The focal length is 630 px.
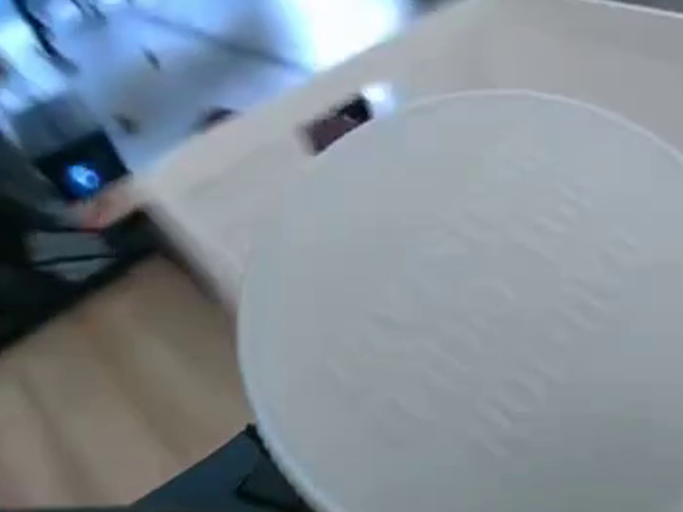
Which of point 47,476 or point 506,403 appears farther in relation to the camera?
point 47,476

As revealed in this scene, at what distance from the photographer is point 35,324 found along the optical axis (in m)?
0.662

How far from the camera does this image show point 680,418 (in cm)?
5.5

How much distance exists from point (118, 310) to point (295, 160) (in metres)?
0.306

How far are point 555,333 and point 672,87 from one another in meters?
0.360

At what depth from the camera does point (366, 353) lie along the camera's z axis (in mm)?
64

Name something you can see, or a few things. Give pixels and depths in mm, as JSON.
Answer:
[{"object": "round white cap", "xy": [505, 337], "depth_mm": 62}]

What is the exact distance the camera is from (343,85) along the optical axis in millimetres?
423

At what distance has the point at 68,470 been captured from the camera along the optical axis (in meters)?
0.505

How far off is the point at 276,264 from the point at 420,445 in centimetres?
2.4

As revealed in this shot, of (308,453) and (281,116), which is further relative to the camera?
(281,116)

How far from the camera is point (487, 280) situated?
6.4 centimetres

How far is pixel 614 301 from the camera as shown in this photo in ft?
0.200

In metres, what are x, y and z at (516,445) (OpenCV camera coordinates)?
(0.017, 0.018, 0.058)

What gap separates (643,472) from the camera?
0.054m

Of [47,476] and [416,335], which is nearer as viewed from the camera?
[416,335]

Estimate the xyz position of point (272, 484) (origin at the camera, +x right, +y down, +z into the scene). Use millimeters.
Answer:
(-7, 23, 65)

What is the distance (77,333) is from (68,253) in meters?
0.114
